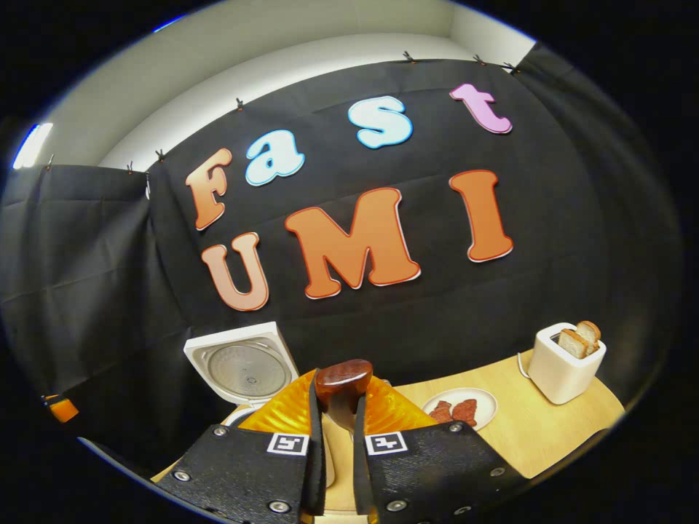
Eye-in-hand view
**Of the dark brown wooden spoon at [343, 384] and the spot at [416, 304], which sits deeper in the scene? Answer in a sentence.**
It would be the spot at [416, 304].

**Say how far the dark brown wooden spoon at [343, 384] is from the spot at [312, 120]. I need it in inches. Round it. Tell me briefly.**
Looks like 34 in.

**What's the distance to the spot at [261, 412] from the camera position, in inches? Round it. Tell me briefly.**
Looks like 3 in.

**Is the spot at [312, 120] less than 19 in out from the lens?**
no

